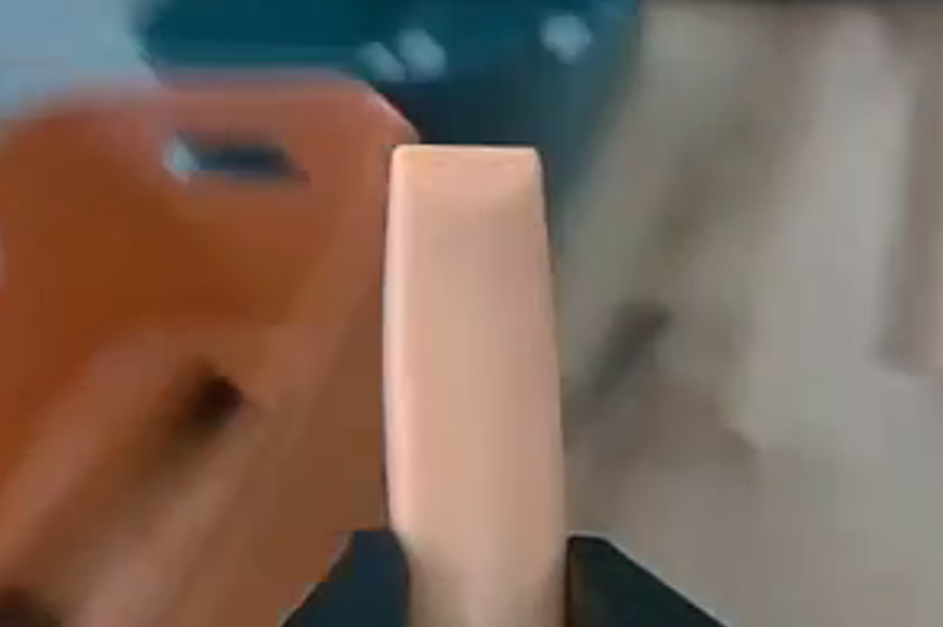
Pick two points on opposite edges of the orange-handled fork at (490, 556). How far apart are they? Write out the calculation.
Physical span ~ 1.5 cm
Edge pixels: (409, 560), (563, 553)
Span in pixels = sqrt((563 - 409)**2 + (560 - 553)**2) = 154 px
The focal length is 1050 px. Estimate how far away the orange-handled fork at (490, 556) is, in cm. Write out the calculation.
Depth = focal length * physical span / span in pixels = 1050 * 1.5 / 154 = 10.2 cm
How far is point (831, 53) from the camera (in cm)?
52.6
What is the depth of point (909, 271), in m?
0.415
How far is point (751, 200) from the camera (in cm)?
46.2
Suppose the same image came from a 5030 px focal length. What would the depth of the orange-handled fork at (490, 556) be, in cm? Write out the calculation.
Depth = focal length * physical span / span in pixels = 5030 * 1.5 / 154 = 49.0 cm
